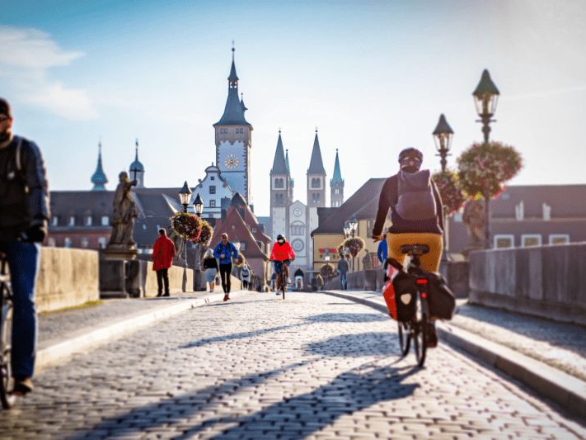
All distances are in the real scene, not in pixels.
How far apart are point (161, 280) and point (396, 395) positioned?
47.3 ft

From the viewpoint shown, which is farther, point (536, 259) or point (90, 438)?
point (536, 259)

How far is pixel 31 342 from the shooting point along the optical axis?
448 centimetres

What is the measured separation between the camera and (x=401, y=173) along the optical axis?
21.2 ft

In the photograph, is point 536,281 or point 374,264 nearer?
point 536,281

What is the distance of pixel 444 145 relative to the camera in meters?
17.4

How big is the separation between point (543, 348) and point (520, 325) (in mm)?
2202

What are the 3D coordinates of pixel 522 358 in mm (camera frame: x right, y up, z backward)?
(2018, -1220, -6059)

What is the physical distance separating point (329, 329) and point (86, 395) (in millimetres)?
5411

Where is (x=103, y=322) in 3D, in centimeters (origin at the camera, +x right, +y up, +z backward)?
(-255, -138, -921)

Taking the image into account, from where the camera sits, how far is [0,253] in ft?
14.4

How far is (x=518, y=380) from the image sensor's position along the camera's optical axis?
5702 millimetres

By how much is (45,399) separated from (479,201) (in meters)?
14.8

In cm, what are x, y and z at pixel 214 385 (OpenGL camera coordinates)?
(-63, -132, -547)

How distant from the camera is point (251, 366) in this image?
6.42 metres

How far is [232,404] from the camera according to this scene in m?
4.80

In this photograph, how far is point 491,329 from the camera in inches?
329

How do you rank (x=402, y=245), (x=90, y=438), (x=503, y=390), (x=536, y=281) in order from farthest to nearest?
(x=536, y=281) → (x=402, y=245) → (x=503, y=390) → (x=90, y=438)

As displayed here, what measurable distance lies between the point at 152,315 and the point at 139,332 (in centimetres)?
173

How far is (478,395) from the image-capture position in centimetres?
511

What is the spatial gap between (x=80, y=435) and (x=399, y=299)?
123 inches

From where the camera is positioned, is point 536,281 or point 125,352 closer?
point 125,352

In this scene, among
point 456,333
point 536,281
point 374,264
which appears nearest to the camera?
point 456,333
